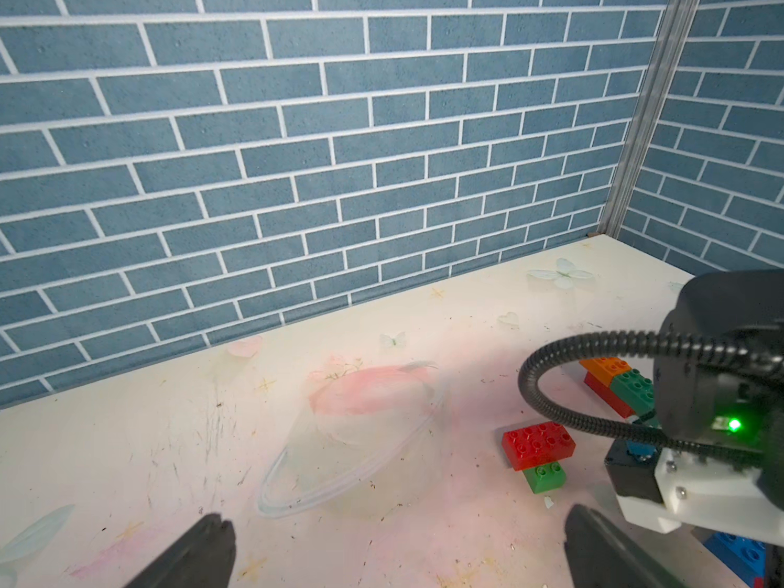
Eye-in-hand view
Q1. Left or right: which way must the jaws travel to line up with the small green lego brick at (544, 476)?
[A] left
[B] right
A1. [B] right

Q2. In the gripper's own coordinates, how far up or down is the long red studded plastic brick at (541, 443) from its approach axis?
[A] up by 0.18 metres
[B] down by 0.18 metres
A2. [B] down by 0.18 metres

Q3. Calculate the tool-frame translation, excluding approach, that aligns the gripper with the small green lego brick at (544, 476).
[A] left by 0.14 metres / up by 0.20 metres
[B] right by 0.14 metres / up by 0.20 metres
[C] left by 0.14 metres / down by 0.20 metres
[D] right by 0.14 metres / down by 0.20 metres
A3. [D] right by 0.14 metres / down by 0.20 metres

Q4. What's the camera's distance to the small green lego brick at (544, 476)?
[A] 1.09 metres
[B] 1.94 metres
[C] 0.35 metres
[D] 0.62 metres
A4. [C] 0.35 metres

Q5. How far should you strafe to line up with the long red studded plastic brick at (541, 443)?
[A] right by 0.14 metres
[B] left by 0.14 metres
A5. [A] right by 0.14 metres

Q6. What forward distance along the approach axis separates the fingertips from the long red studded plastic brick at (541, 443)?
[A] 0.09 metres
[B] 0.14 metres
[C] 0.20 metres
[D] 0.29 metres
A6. [C] 0.20 metres

